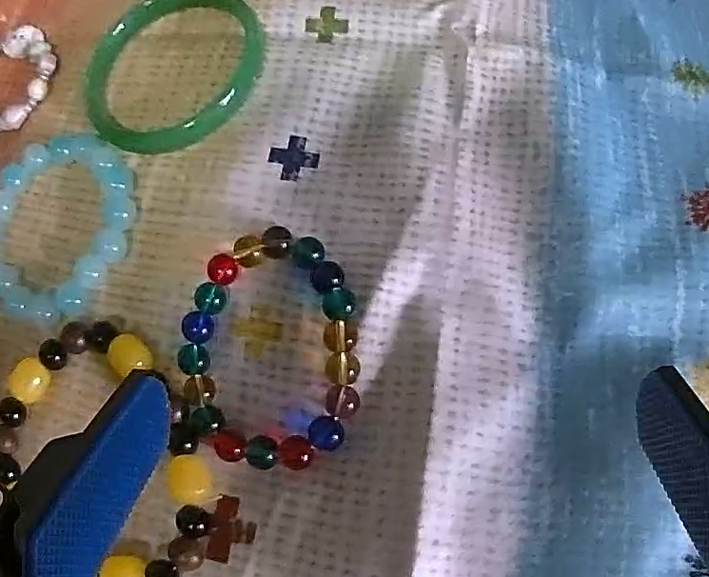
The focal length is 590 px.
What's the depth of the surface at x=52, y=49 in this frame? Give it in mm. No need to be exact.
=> about 220 mm
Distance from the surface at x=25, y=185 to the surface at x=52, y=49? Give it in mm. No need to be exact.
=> about 73 mm
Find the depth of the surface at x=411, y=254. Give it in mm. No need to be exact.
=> about 172 mm
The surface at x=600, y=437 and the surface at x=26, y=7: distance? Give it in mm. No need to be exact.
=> about 307 mm
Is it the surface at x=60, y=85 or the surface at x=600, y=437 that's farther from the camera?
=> the surface at x=60, y=85
